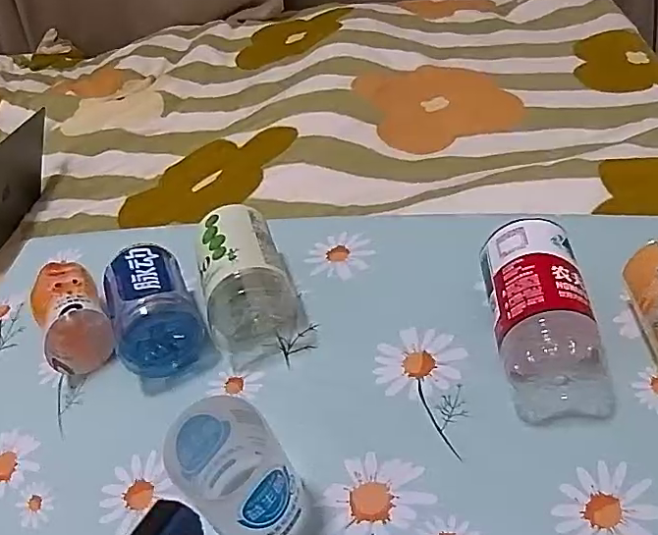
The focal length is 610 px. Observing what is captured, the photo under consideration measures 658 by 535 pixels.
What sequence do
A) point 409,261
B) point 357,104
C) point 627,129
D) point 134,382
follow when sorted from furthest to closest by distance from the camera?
point 357,104, point 627,129, point 409,261, point 134,382

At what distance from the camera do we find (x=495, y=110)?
3.175ft

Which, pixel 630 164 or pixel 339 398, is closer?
pixel 339 398

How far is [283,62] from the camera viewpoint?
4.063 feet

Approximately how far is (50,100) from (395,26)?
791 mm

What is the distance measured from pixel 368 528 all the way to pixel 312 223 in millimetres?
284

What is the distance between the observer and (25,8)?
5.310 ft

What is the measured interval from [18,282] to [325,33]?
35.67 inches

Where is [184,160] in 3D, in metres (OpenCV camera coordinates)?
(-0.262, -0.192, 1.050)

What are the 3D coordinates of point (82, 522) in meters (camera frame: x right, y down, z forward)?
(-0.172, 0.162, 0.357)

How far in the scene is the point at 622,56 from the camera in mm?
1024

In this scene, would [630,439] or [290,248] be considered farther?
[290,248]

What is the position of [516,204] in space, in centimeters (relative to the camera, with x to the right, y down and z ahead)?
(20.7, -7.3, 65.3)

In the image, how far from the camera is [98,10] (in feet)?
5.402

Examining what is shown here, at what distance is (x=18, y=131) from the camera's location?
950 millimetres

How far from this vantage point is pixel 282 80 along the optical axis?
1164 millimetres

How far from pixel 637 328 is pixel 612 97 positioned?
0.696 m

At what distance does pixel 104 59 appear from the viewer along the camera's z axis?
152.5 cm

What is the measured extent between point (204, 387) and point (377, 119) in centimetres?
66.8

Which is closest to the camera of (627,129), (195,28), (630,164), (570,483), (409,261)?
(570,483)

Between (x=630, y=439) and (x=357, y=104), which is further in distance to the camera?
(x=357, y=104)

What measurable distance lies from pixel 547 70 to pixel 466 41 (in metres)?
0.217

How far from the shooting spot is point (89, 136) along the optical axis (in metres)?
1.162
